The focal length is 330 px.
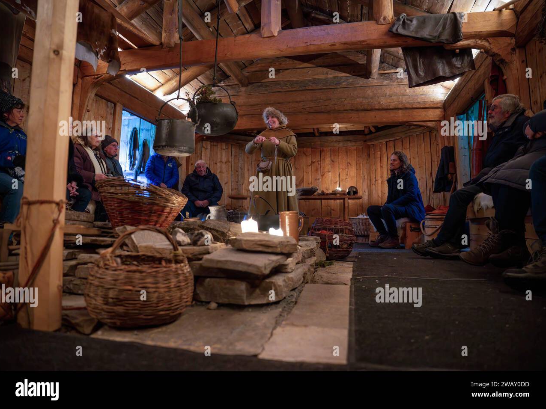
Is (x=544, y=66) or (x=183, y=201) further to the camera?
(x=544, y=66)

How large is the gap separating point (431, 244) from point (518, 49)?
8.02 feet

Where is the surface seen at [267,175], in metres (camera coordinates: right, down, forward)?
(-0.06, -0.32, 3.56)

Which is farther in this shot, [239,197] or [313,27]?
[239,197]

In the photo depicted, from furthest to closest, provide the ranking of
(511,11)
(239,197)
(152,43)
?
1. (239,197)
2. (152,43)
3. (511,11)

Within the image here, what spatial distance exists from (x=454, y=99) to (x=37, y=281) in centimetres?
618

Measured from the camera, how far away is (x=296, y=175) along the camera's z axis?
890 centimetres

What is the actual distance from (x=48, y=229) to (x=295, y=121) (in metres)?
5.81

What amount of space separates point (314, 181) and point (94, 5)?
6479 mm

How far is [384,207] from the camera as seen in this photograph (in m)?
5.11

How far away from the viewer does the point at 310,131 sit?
884cm

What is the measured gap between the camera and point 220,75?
22.9 ft

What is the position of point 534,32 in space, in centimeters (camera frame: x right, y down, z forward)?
(267, -176, 334)

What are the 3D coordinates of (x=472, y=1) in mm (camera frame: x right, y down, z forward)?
(2474, -2509, 4036)

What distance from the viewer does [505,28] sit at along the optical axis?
3.62 meters

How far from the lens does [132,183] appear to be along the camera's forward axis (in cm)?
203

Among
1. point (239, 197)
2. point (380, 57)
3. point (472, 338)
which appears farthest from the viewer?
point (239, 197)

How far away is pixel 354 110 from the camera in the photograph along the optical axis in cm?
646

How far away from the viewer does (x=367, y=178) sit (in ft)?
28.0

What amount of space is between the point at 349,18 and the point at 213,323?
6.04 meters

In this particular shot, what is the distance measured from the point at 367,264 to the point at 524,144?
1.62 m

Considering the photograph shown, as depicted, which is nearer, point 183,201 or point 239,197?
point 183,201

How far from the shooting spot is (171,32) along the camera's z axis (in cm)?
443
